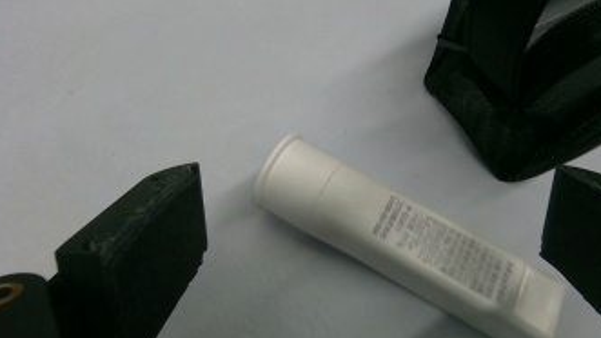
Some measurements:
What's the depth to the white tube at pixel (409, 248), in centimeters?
About 10.9 cm.
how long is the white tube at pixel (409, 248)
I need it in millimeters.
About 91 mm.
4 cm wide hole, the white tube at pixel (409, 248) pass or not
Yes.
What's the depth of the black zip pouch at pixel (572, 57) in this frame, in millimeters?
About 100 mm.
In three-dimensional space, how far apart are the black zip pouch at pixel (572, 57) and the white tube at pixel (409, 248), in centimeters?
About 6.5 cm.
